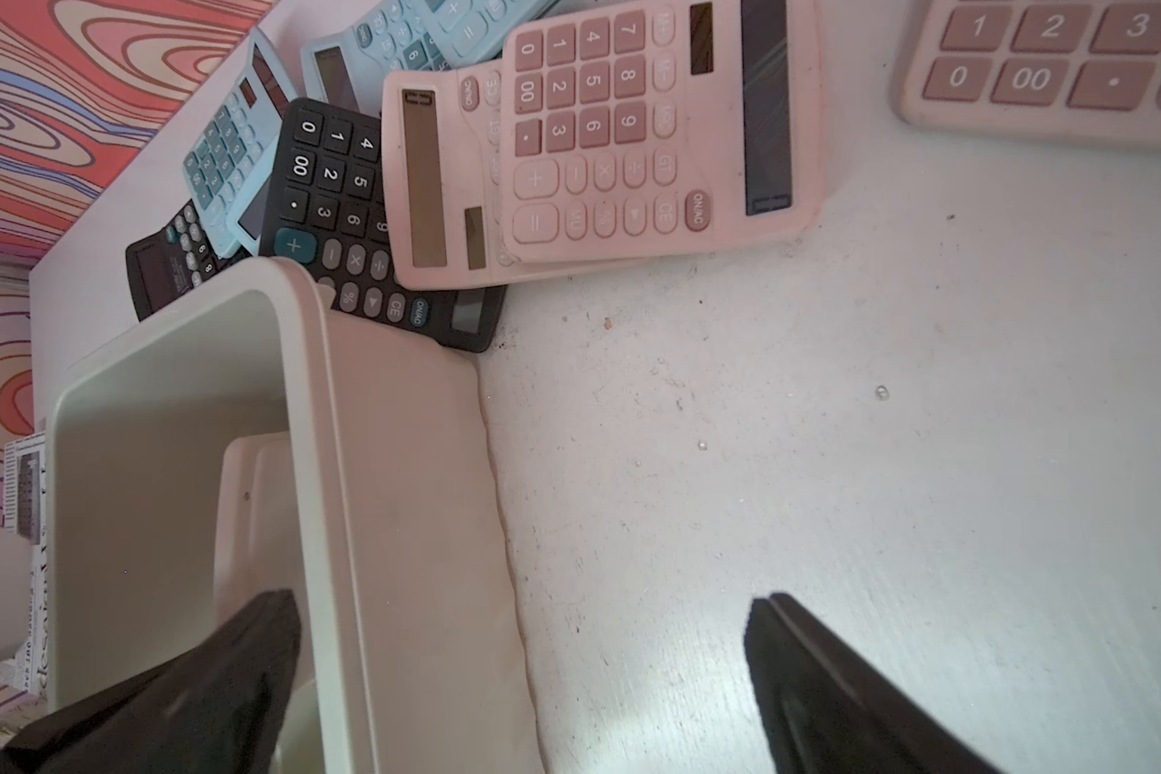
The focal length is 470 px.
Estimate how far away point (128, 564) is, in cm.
26.8
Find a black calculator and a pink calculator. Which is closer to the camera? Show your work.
Black calculator: at (324, 228), depth ~ 28.5 cm
Pink calculator: at (663, 98), depth ~ 22.5 cm
Compare the depths: 22.5 < 28.5
Answer: pink calculator
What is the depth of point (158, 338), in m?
0.22
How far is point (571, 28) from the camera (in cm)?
24.0
